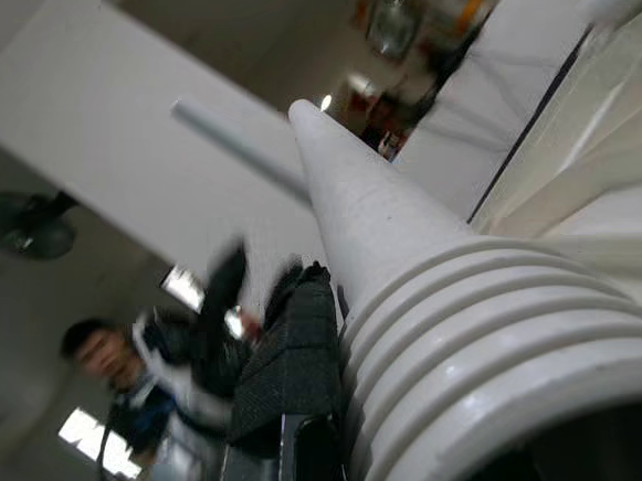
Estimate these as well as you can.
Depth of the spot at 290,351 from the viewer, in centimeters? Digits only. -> 7.0
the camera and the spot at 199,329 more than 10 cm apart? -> Yes
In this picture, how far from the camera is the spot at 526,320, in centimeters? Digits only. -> 6.2
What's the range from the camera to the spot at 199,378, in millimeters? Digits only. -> 291
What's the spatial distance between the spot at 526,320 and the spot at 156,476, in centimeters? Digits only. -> 31.3
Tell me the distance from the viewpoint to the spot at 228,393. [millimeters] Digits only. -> 289
